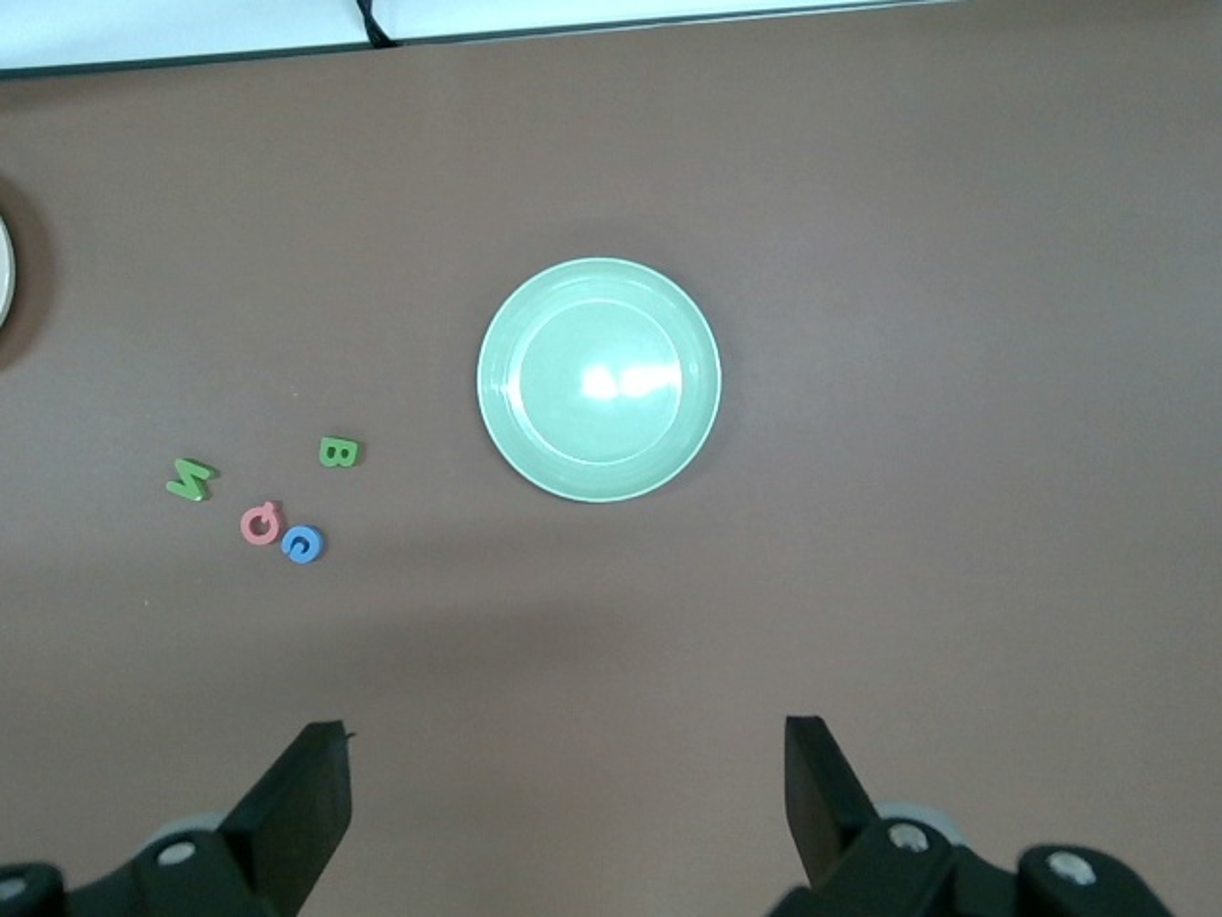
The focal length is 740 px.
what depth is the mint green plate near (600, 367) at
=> 24.4 in.
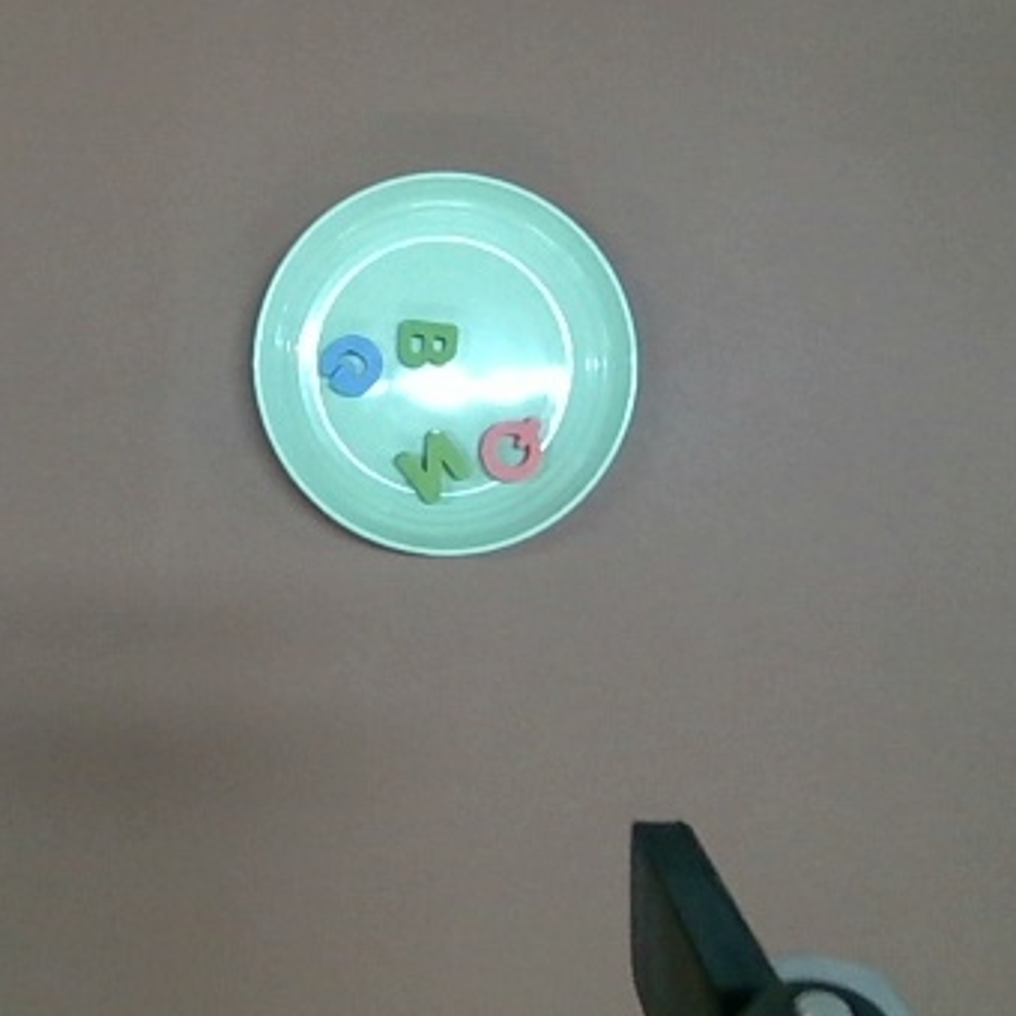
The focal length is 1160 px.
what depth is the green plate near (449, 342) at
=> 24.2 in.
